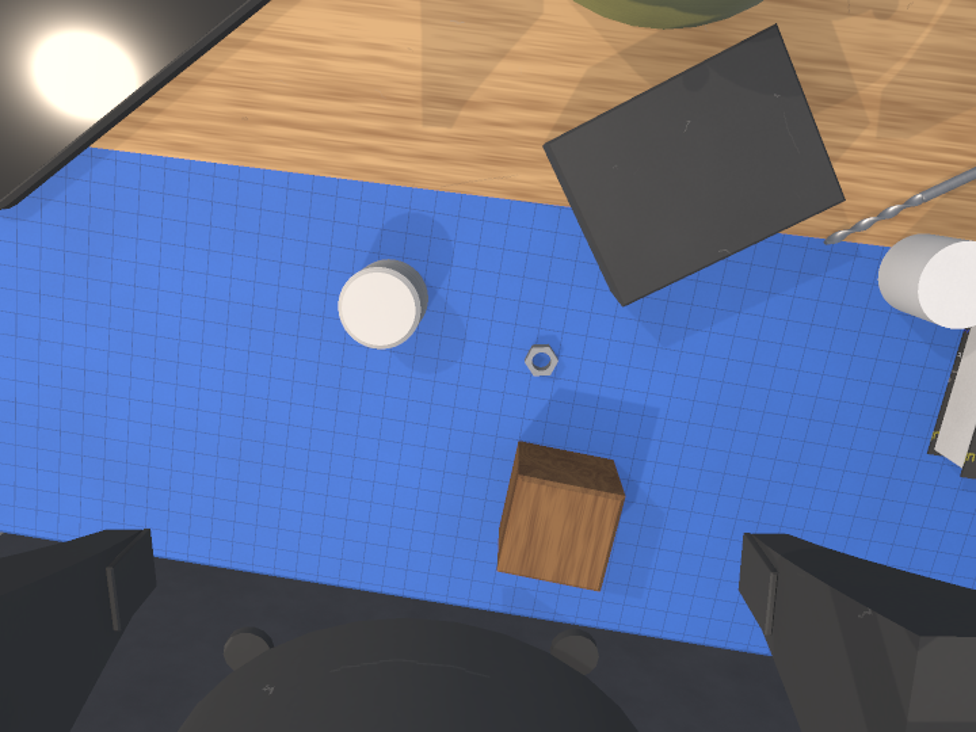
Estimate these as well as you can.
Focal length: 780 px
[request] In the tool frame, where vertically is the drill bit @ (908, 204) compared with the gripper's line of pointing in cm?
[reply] Up by 6.0 cm
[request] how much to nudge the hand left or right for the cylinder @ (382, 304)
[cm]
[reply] Left by 2.5 cm
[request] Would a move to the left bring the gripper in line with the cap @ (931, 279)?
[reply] Nope
